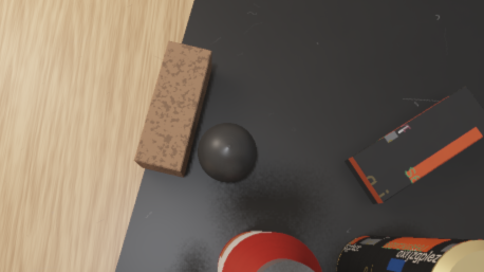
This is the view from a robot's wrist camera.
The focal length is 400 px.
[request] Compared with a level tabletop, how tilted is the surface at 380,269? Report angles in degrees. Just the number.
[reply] 90
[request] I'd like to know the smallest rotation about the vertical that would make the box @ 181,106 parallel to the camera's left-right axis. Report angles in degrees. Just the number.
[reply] 77
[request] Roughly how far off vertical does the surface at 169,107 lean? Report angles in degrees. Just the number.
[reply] 90
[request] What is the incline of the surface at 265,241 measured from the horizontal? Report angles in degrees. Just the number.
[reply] 65
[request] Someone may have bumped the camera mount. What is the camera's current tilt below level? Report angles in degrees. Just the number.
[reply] 76
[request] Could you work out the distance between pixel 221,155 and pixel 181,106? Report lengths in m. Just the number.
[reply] 0.05
